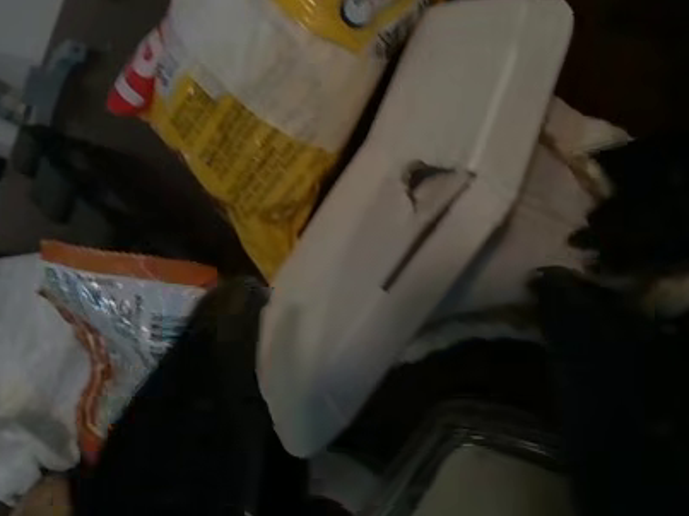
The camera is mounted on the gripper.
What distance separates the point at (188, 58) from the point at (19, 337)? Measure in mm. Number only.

175

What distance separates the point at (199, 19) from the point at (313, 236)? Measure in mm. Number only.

65

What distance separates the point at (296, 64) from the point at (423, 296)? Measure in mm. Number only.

69

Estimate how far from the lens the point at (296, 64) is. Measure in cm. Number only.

15.9

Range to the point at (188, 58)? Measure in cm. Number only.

17.0

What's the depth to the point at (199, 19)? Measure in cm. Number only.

16.4

